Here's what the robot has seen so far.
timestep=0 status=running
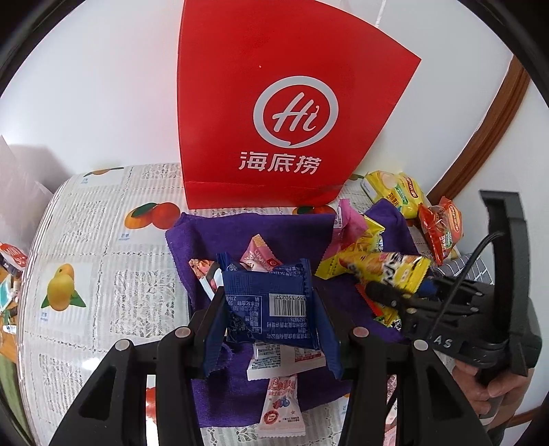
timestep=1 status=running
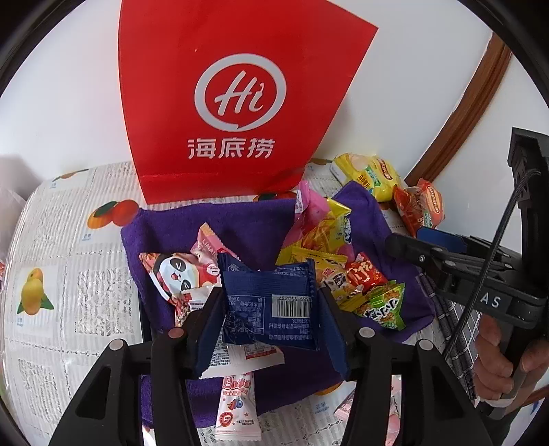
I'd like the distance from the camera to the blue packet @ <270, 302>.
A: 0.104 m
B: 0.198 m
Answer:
A: 0.104 m
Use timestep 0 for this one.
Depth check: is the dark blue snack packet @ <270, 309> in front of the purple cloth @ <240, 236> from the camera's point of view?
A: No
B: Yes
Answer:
B: Yes
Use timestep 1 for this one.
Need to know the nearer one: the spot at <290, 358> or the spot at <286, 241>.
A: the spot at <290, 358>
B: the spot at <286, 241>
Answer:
A: the spot at <290, 358>
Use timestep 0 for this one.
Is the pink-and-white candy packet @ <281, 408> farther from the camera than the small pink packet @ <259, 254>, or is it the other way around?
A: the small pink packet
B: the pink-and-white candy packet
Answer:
A: the small pink packet
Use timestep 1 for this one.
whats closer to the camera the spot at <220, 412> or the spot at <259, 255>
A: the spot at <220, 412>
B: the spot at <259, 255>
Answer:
A: the spot at <220, 412>
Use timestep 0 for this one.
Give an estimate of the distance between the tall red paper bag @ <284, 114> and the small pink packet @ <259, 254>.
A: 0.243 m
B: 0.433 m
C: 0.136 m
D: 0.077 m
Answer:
C: 0.136 m
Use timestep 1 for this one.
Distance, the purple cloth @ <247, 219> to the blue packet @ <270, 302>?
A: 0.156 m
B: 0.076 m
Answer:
A: 0.156 m
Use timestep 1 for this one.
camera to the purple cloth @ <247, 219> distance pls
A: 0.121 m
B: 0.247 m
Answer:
B: 0.247 m
